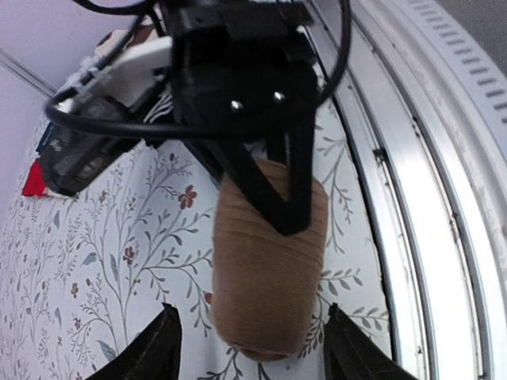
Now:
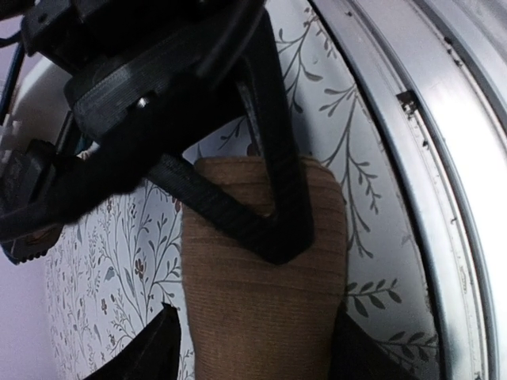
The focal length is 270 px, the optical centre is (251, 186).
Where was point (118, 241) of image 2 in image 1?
[107, 229]
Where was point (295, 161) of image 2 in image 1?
[308, 175]
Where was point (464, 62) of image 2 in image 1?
[423, 135]
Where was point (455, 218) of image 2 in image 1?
[402, 234]
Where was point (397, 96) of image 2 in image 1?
[372, 150]
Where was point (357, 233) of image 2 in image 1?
[334, 235]
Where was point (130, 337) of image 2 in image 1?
[102, 321]
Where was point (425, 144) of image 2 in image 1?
[386, 184]
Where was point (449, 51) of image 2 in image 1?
[414, 125]
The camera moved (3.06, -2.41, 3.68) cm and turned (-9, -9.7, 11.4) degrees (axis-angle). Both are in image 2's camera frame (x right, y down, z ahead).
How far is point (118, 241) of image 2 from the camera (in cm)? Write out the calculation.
Same point in image 1: (107, 229)
Lens distortion: too large to triangulate
Depth by eye ≈ 21.9 cm
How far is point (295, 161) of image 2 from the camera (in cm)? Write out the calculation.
Same point in image 1: (308, 175)
Lens distortion: small
With the camera's turn undone = (308, 175) rotated by (9, 9.7, -11.4) degrees = (352, 114)
Parallax in x = 352 − 295 = 57 px
Pixels from centre = 352 − 251 = 101 px
Depth = (focal length × move right − pixels from centre × move ahead) / parallax = (270 × 3.06 − 101 × 3.68) / 57 = (826.2 − 371.68) / 57 = 454.52 / 57 = 8.0 cm
